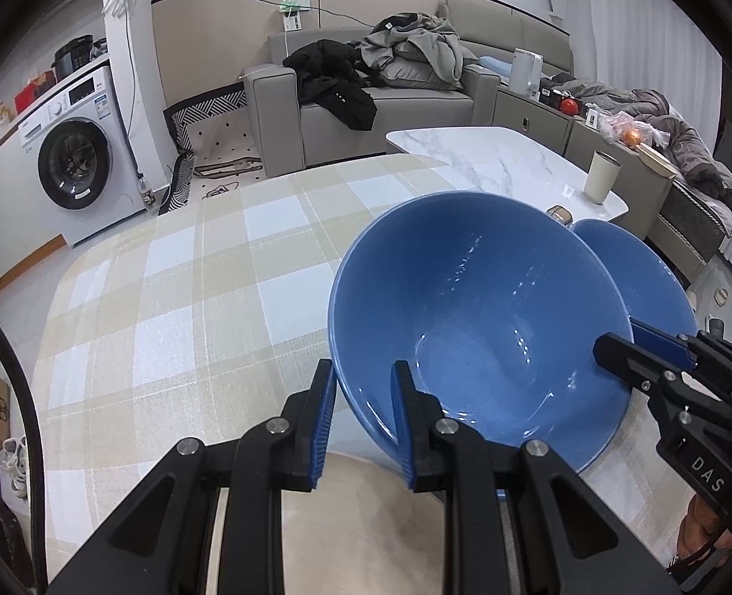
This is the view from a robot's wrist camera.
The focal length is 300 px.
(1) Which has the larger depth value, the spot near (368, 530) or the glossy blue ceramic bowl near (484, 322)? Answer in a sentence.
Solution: Ranking the spot near (368, 530) and the glossy blue ceramic bowl near (484, 322) by depth, the farther comes out as the glossy blue ceramic bowl.
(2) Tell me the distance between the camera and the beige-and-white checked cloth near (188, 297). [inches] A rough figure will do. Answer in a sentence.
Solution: The distance between the lens and the beige-and-white checked cloth near (188, 297) is 11 inches.
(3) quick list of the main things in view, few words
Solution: bowls, checked tablecloth, washing machine, sofa, clothes, white side table, cup, gripper
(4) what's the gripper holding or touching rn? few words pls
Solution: rim of a blue bowl
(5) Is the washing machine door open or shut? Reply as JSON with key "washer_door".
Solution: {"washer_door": "shut"}
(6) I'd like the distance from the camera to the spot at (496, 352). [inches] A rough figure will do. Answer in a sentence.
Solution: The camera sees the spot at (496, 352) at a depth of 8 inches.
